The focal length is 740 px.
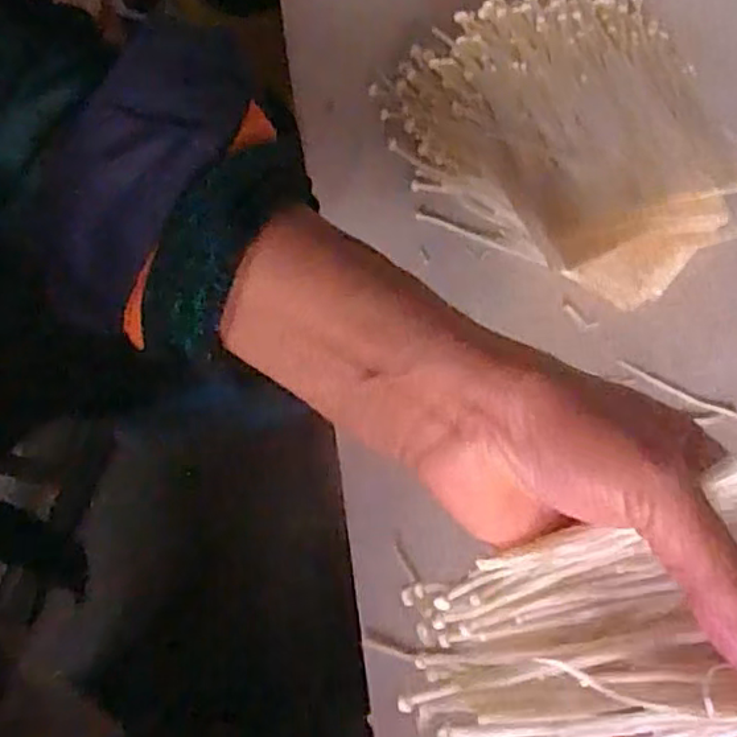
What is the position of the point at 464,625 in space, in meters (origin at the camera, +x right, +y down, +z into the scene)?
(0.032, 0.080, 0.263)

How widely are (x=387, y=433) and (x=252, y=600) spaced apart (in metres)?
0.51

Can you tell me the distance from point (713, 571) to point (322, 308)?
134 mm

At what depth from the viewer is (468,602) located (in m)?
0.26

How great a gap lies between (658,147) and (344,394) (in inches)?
7.51

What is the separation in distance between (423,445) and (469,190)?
0.18 metres

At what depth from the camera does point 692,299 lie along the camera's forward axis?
36.9cm

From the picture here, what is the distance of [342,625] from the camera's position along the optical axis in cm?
72.0

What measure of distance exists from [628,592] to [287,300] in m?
0.14

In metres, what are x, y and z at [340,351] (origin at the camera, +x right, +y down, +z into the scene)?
(-0.009, -0.008, 0.245)

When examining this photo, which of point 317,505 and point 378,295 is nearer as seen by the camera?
point 378,295

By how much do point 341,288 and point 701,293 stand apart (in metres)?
0.22

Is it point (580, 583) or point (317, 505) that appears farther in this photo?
point (317, 505)

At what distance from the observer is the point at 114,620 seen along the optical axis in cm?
68.0

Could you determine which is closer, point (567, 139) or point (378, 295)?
point (378, 295)

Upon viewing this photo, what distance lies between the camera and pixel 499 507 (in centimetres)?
24.6

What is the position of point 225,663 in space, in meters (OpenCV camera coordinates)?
(-0.123, 0.244, 0.706)

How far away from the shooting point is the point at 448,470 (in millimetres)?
238

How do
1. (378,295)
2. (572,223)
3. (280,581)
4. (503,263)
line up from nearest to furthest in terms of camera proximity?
(378,295), (572,223), (503,263), (280,581)

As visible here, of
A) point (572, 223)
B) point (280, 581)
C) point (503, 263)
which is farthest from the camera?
point (280, 581)

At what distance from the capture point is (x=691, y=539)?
0.21 metres

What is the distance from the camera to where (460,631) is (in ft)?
0.86

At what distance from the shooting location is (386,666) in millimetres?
338
